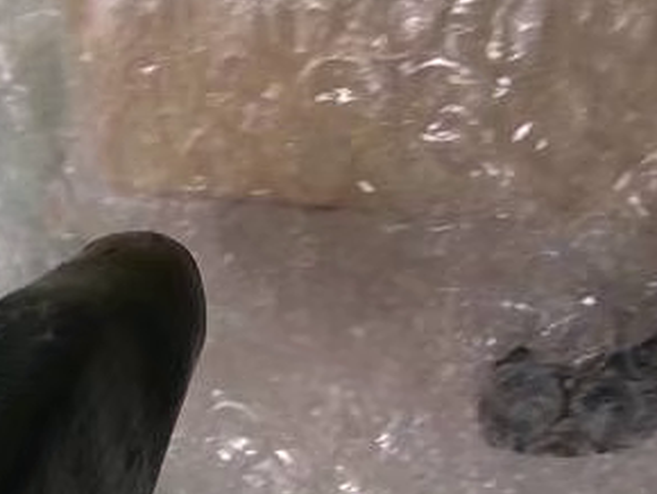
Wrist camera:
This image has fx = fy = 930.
Question: Estimate the distance between the camera and the surface at (594, 32). (in metres) Number only.
Answer: 0.087

Question: Report the depth value at the surface at (461, 363). (in metres) Number only.
Answer: 0.112

Question: Find the distance between the surface at (649, 354) and the camera. (in metres) Number only.
Answer: 0.102

